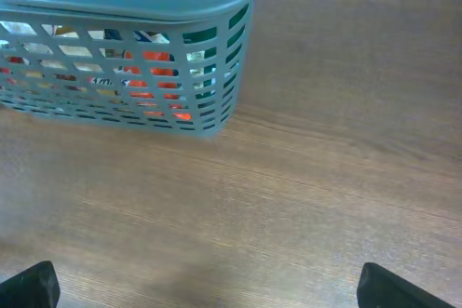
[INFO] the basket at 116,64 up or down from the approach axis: up
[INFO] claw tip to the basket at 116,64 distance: 22.4 centimetres
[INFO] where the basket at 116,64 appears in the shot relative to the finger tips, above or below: above
